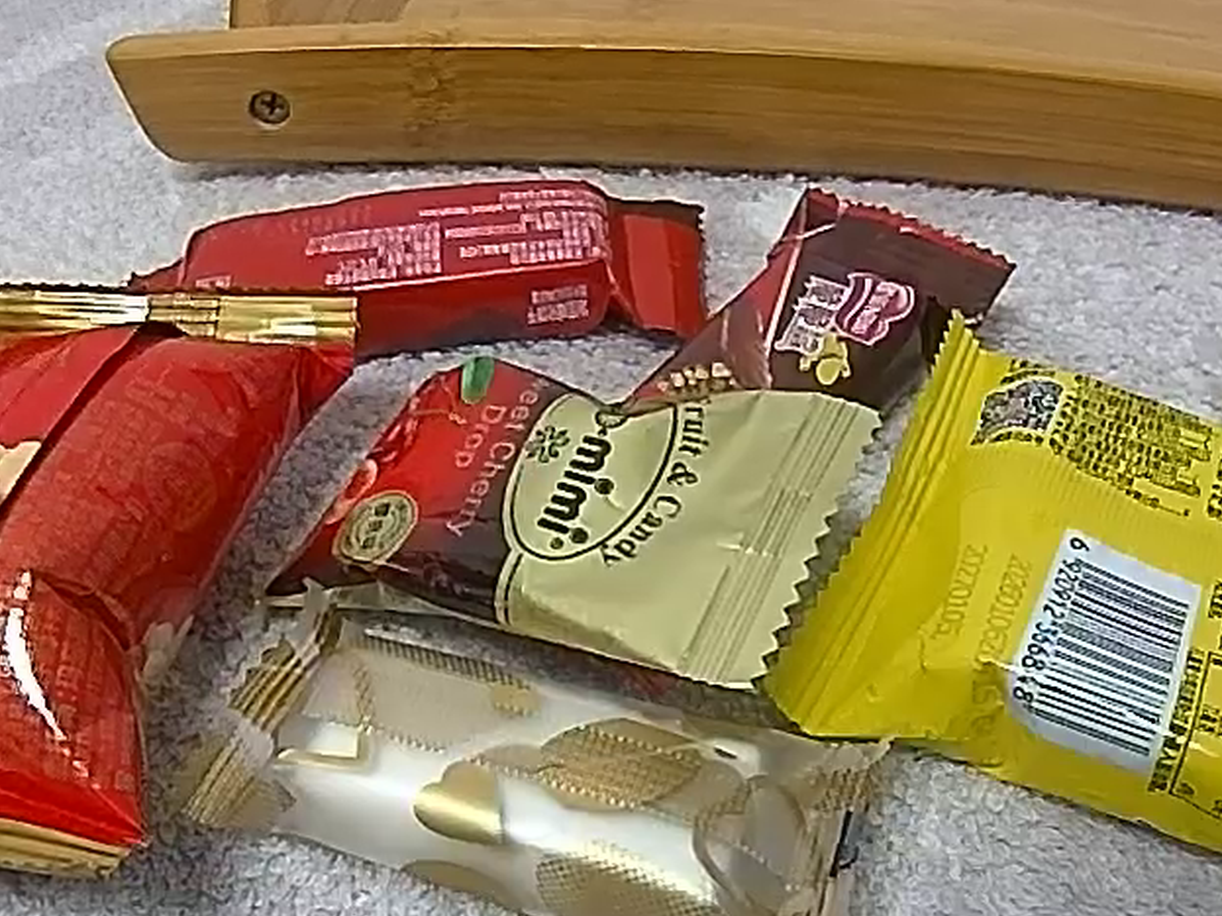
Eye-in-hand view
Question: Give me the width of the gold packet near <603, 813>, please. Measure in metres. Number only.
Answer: 0.026

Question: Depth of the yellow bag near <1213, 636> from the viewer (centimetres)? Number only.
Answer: 16.6

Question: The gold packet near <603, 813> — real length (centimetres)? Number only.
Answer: 7.1

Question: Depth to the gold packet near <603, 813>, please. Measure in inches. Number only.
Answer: 6.0

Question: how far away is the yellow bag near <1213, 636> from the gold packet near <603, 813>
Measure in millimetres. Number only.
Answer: 76

